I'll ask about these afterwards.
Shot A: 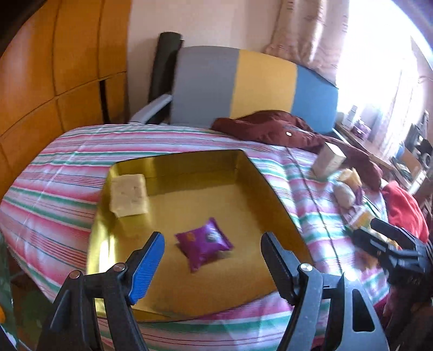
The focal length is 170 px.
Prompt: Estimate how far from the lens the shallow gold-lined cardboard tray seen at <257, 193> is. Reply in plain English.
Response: Estimated at 30.1 centimeters.

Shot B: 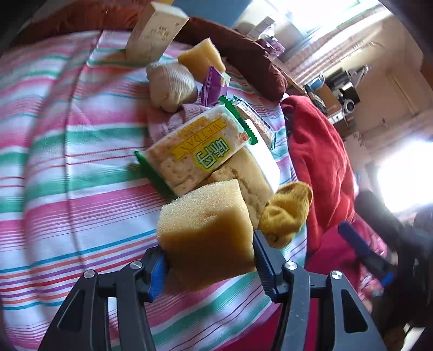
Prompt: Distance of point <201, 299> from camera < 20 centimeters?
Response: Yes.

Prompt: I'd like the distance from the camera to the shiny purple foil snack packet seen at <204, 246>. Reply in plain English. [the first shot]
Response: The shiny purple foil snack packet seen at <204, 246> sits about 20.6 centimeters away.

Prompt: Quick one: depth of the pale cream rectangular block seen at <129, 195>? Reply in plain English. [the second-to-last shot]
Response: Estimated at 23.8 centimeters.

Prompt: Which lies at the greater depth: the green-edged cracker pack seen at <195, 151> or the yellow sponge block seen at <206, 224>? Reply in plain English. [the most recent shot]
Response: The green-edged cracker pack, by depth.

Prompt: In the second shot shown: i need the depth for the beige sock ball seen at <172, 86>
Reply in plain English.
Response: That's 14.6 centimeters.

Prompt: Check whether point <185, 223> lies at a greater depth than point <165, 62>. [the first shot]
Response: No.

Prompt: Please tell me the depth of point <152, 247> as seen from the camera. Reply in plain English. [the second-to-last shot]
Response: It's 9.2 centimeters away.

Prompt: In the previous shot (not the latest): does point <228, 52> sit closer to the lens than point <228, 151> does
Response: No.

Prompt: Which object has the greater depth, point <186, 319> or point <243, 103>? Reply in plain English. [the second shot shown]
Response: Probably point <243, 103>.

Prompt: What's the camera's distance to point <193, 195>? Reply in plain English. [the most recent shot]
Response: The camera is 10.5 centimeters from point <193, 195>.

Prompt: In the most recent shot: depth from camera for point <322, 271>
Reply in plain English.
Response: Close to 16.3 centimeters.

